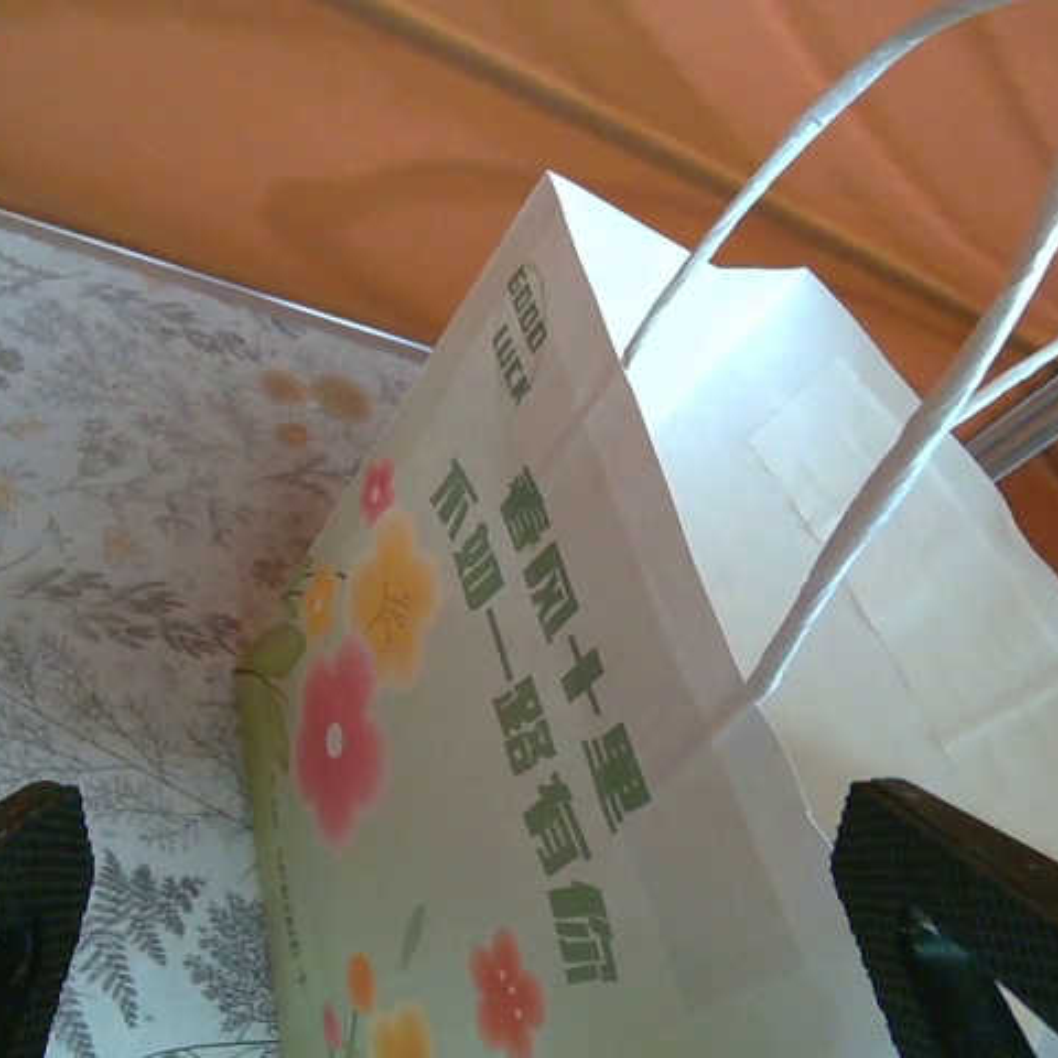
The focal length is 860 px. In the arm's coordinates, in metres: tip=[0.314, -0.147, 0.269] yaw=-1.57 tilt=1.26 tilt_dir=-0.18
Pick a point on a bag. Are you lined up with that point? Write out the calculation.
Bag: at (543, 832)
Where the gripper would land if lowered straight down: below the picture
Offset right in the picture ≈ 0.064 m
Offset up in the picture ≈ 0.042 m
Picture right, in the arm's axes = (cos(yaw), sin(yaw)) = (cos(-1.57), sin(-1.57)) = (0.001, -1.000)
Picture up, in the arm's axes = (-sin(yaw), cos(yaw)) = (1.000, 0.001)
Move = offset right · picture right + offset up · picture up = 0.064 · (0.001, -1.000) + 0.042 · (1.000, 0.001) = (0.042, -0.064) m
Goal = tip + move = (0.314, -0.147) + (0.042, -0.064) = (0.356, -0.211) m
Length of the move = √(0.042² + (-0.064)²) = 0.077 m
Lined up (within 0.02 m)? 0.077 ≥ 0.02, so no
